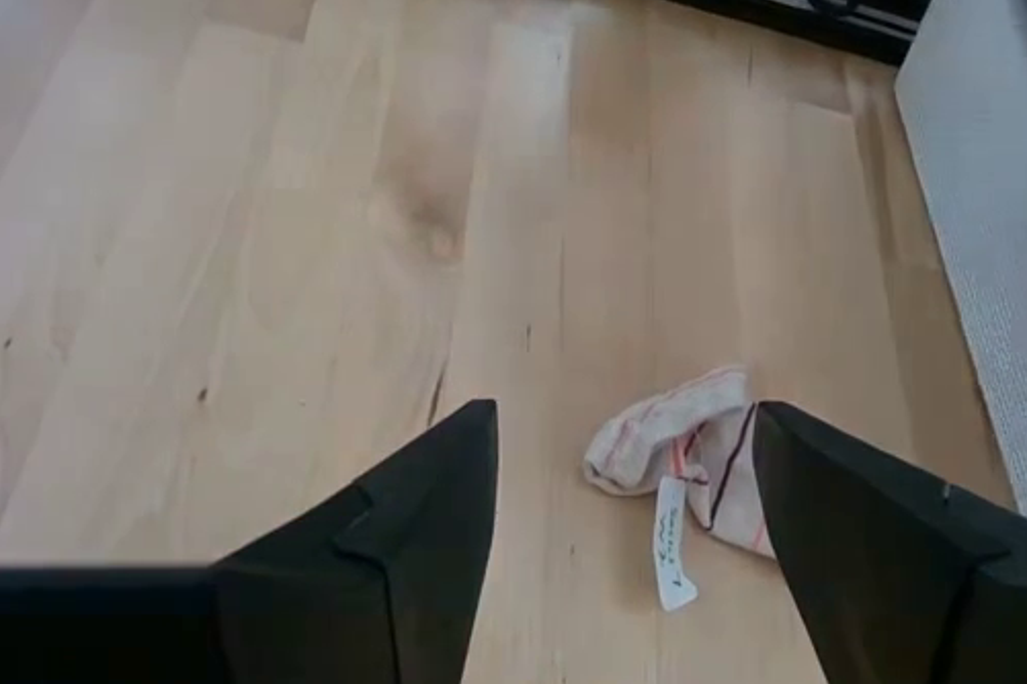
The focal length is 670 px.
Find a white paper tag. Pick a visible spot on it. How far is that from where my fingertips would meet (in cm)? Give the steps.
Where the fingertips would meet: pixel (627, 440), depth ≈ 10.9 cm
White paper tag: pixel (679, 590), depth ≈ 27.7 cm
Ahead = object depth - fingertip depth = 27.7 - 10.9 = 16.8 cm
Right of the fingertips ≈ 3.8 cm
Down from the fingertips ≈ 9.1 cm
Straight-line distance = √(ahead² + right² + down²) = √(16.8² + 3.8² + 9.1²) = 19.5 cm
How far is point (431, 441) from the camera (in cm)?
8.7
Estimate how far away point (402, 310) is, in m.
0.294
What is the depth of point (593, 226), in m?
0.341
